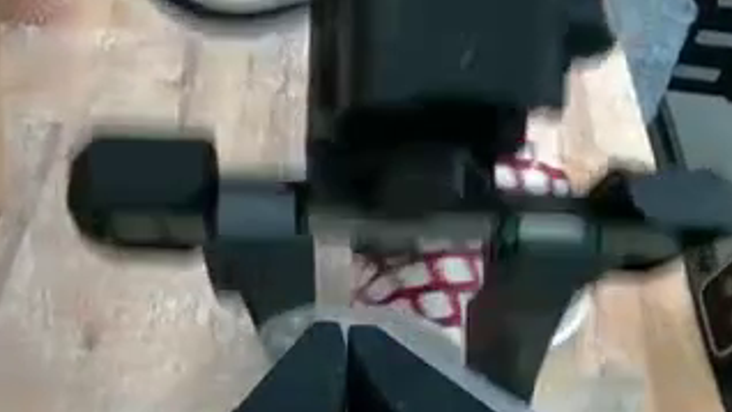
- How far from the spot at pixel (104,116) is the spot at pixel (67,136)?
Options: 5.0 in | 3.0 in | 1.1 in | 1.8 in
- 1.1 in
- Could you figure out which of the spot at pixel (104,116) and the spot at pixel (629,70) is farther away?
Options: the spot at pixel (629,70) | the spot at pixel (104,116)
- the spot at pixel (629,70)
- quick q: the spot at pixel (67,136) farther from cam than the spot at pixel (217,49)?
Options: Yes | No
- No
- between the spot at pixel (275,185) and the spot at pixel (650,353) which is further from camera
Options: the spot at pixel (650,353) | the spot at pixel (275,185)
- the spot at pixel (650,353)
- So how far away from us is the spot at pixel (166,95) in this picture?
Options: 11.2 in | 18.3 in | 6.8 in
- 18.3 in
